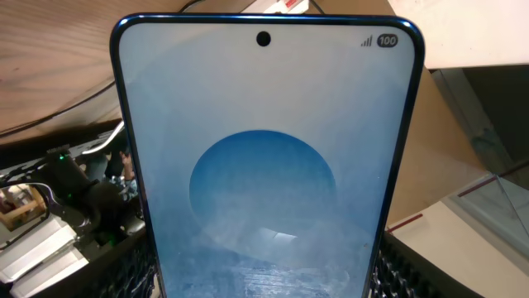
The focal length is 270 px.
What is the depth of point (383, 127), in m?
0.076
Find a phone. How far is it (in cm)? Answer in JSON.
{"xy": [267, 98], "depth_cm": 7.5}
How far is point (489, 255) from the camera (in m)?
1.508
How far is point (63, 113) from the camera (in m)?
0.384
